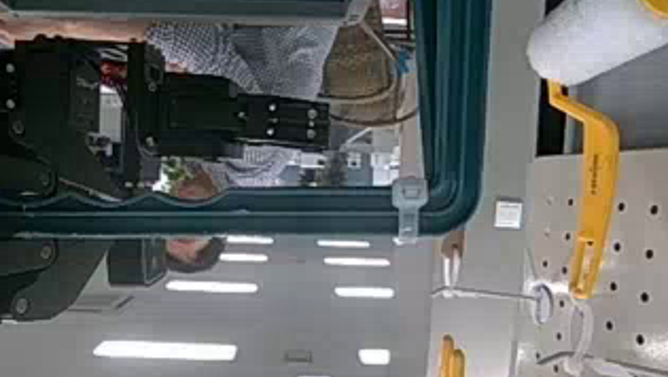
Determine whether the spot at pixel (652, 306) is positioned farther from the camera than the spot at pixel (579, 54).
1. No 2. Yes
2. Yes
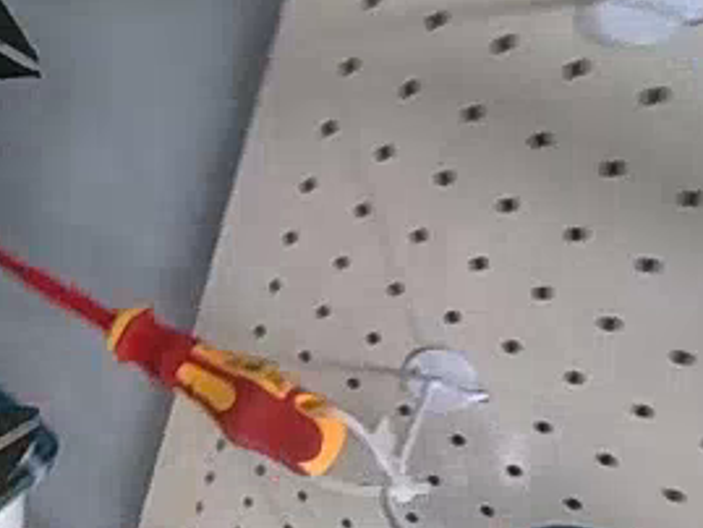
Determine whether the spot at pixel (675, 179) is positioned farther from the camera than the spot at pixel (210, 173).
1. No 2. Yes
1. No
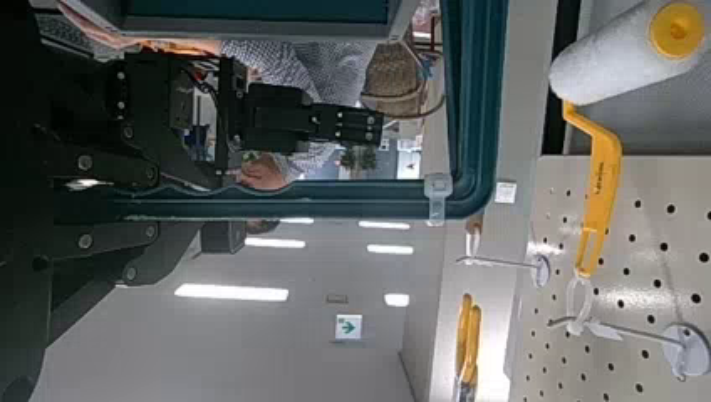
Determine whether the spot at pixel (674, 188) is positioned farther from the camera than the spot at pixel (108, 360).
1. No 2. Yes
1. No
